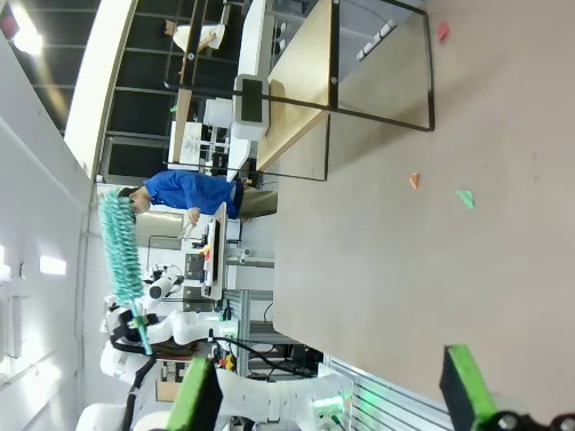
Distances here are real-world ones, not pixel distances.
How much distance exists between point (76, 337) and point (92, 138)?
2666mm

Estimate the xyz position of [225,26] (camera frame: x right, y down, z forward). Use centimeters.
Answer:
(-79.8, -240.0, 481.6)

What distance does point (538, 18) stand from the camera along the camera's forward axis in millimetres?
348

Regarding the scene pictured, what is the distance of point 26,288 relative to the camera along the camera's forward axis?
3.234 metres

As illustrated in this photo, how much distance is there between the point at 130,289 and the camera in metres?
0.899

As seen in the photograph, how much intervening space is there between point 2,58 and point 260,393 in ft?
9.081

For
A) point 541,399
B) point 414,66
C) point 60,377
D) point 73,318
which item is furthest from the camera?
point 73,318

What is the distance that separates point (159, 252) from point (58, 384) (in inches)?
80.68

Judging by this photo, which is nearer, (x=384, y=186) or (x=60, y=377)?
(x=384, y=186)

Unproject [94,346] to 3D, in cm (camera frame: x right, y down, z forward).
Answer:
(-264.5, 173.1, 494.9)

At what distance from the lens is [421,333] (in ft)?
1.709

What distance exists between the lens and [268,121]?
76.9 cm

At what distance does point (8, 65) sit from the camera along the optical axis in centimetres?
234.2

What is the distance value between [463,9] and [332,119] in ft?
1.517

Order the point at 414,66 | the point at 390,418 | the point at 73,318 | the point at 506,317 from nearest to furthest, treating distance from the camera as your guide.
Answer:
the point at 506,317 → the point at 414,66 → the point at 390,418 → the point at 73,318

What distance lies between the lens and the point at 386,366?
0.597 meters

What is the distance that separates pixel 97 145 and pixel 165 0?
225.4cm

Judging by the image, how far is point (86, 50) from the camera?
4996mm

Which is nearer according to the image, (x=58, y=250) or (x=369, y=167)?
(x=369, y=167)

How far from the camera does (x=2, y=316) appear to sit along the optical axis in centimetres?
266.0

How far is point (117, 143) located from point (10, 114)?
2538 millimetres

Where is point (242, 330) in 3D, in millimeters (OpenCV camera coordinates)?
(-270, 683, 2364)

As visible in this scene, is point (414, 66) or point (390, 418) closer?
point (414, 66)
